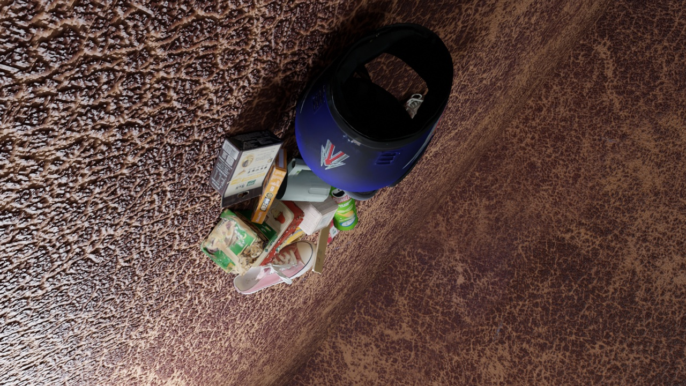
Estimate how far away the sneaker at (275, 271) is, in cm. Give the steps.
Edge pixels: (238, 292), (315, 245)
Physical span across the view ≈ 23.7 cm
Apparent span = √((315 - 238)² + (292 - 245)²) = 90 px
Focal length ≈ 490 px
Distance = focal length × physical span / apparent span = 490 × 23.7 / 90 = 129.0 cm
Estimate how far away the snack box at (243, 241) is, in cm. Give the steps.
Edge pixels: (260, 224), (227, 272)
Physical span across the view ≈ 12.4 cm
Apparent span = √((260 - 227)² + (272 - 224)²) = 58 px
Distance = focal length × physical span / apparent span = 490 × 12.4 / 58 = 104.8 cm
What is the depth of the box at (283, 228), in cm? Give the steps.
Edge pixels: (293, 202), (253, 266)
Physical span across the view ≈ 17.9 cm
Apparent span = √((293 - 253)² + (266 - 202)²) = 75 px
Distance = focal length × physical span / apparent span = 490 × 17.9 / 75 = 116.9 cm
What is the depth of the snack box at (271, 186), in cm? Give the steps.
Edge pixels: (286, 150), (254, 222)
Physical span across the view ≈ 16.1 cm
Apparent span = √((286 - 254)² + (222 - 150)²) = 79 px
Distance = focal length × physical span / apparent span = 490 × 16.1 / 79 = 99.9 cm
